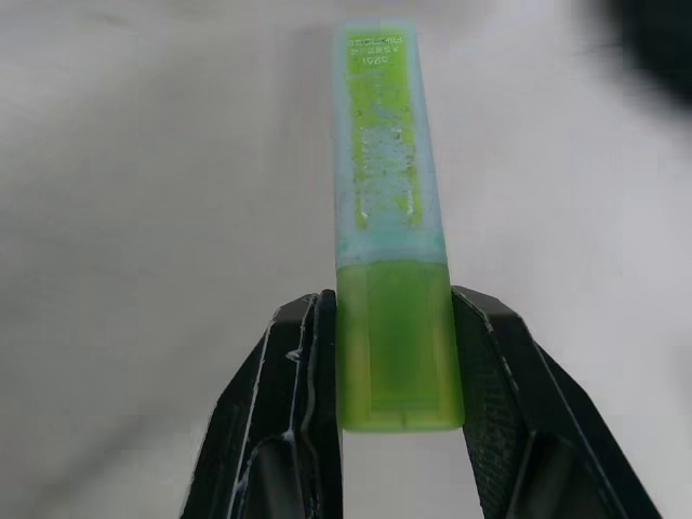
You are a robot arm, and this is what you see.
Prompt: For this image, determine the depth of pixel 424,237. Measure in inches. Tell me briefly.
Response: Roughly 3.6 inches.

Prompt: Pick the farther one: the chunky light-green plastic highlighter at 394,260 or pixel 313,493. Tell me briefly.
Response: The chunky light-green plastic highlighter at 394,260 lies farther out.

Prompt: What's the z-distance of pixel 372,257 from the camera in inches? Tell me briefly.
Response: Somewhere near 3.6 inches.

